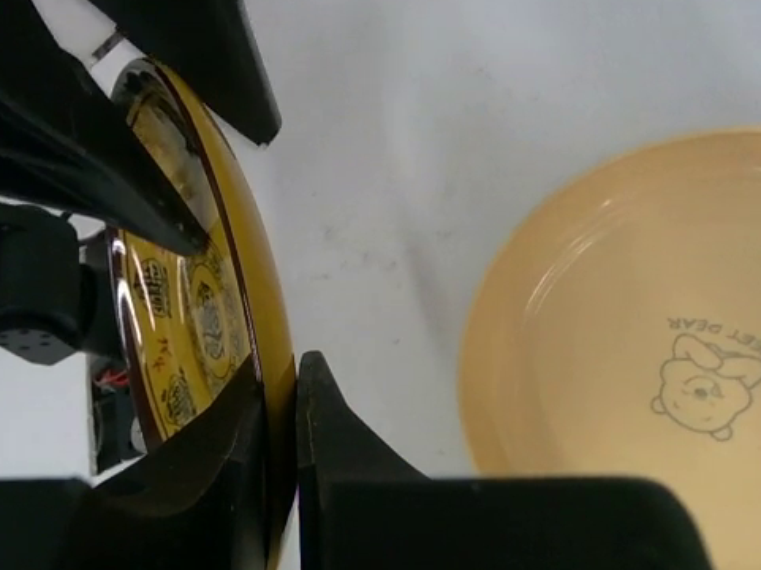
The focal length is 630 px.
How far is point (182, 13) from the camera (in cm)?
15.8
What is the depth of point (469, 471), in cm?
30.1
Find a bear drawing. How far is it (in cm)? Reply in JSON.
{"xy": [709, 382], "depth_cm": 23.9}
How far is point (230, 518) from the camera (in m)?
0.062
